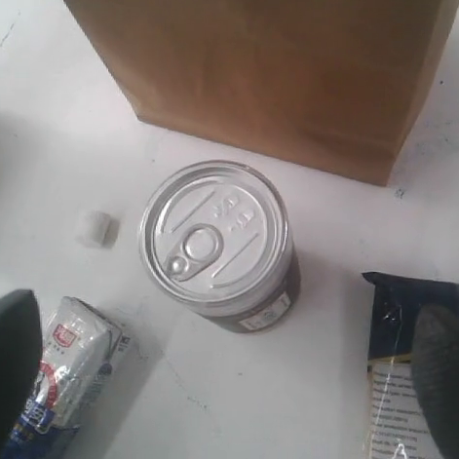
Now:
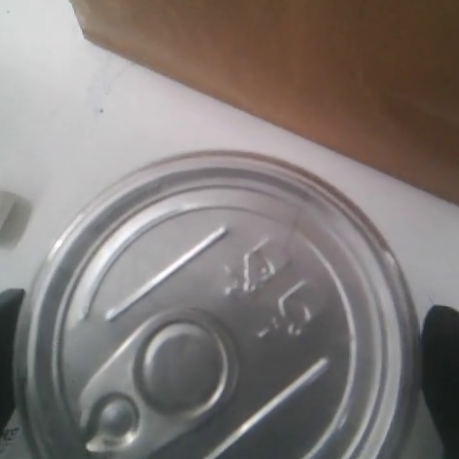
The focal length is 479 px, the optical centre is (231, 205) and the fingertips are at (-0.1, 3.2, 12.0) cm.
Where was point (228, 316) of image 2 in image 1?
[216, 224]
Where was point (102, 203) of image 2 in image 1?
[162, 189]
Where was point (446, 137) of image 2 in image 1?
[339, 144]
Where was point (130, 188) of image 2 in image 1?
[172, 181]
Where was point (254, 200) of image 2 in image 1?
[223, 179]
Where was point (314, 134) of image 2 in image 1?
[280, 155]
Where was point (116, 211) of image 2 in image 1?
[169, 191]
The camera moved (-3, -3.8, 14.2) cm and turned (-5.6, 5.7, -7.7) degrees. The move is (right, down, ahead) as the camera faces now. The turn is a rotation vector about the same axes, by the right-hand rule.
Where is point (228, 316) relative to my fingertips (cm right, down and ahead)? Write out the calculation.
Same point in image 1: (216, 224)
Lens distortion: small
Without the rotation = (216, 224) rotated by (5.6, -5.7, 7.7) degrees = (169, 172)
Parallax in y = 172 − 316 = -144 px
Pixels from centre = 172 − 205 = -33 px
Depth = (focal length × move down − pixels from centre × move ahead) / parallax = (479 × (-3.8) − (-33) × 14.2) / (-144) = (-1820.2 − (-468.6)) / (-144) = -1351.6 / (-144) = 9.4 cm
Right of the camera = (x − centre x) × depth / focal length = (228 − 231) × 9.4 / 479 = -0.1 cm
Down from the camera = (y − centre y) × depth / focal length = (316 − 205) × 9.4 / 479 = 2.2 cm
Offset = (right, down, depth) − fingertips = (-0.1, 2.2, 9.4) − (-0.1, 3.2, 12.0) = (0.0, -1.0, -2.6) cm
Would the fingertips close on that exact spot? no
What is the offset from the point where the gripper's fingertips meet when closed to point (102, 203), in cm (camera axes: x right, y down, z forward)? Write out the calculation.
Same point in image 1: (162, 189)
Lens distortion: small
Without the rotation = (162, 189) rotated by (5.6, -5.7, 7.7) degrees = (118, 128)
Parallax in y = 128 − 203 = -75 px
Pixels from centre = 128 − 205 = -77 px
Depth = (focal length × move down − pixels from centre × move ahead) / parallax = (479 × (-3.8) − (-77) × 14.2) / (-75) = (-1820.2 − (-1093.4)) / (-75) = -726.8 / (-75) = 9.7 cm
Right of the camera = (x − centre x) × depth / focal length = (102 − 231) × 9.7 / 479 = -2.6 cm
Down from the camera = (y − centre y) × depth / focal length = (203 − 205) × 9.7 / 479 = 0.0 cm
Offset = (right, down, depth) − fingertips = (-2.6, 0.0, 9.7) − (-0.1, 3.2, 12.0) = (-2.5, -3.2, -2.3) cm
Would the fingertips close on that exact spot? no
